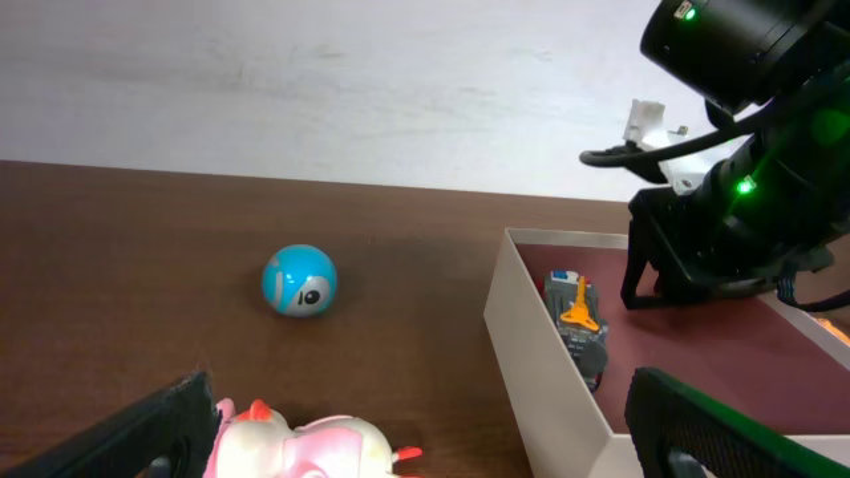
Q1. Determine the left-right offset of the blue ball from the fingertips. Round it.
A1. 4 inches to the left.

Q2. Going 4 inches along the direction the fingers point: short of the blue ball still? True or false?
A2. True.

